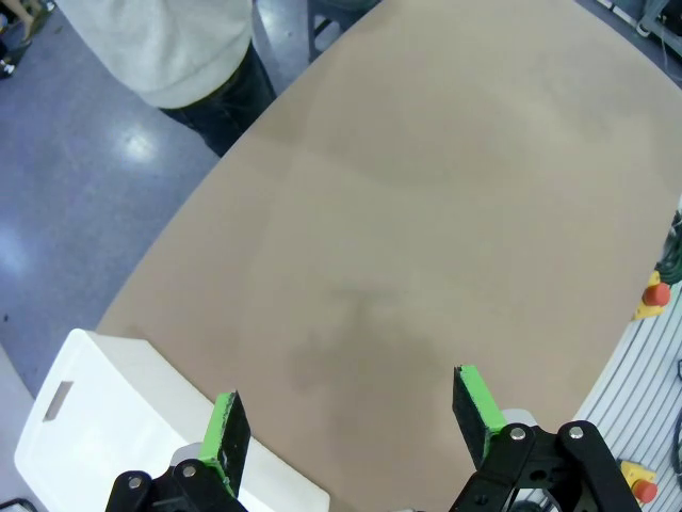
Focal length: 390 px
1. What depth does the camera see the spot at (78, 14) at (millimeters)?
358 millimeters
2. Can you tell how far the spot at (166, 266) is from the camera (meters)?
0.494 meters
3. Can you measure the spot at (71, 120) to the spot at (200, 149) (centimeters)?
94.9 centimeters
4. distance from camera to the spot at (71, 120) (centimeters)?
169.3 centimeters
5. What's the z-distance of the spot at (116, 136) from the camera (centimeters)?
163.8 centimeters
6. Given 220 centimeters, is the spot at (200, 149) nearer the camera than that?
yep
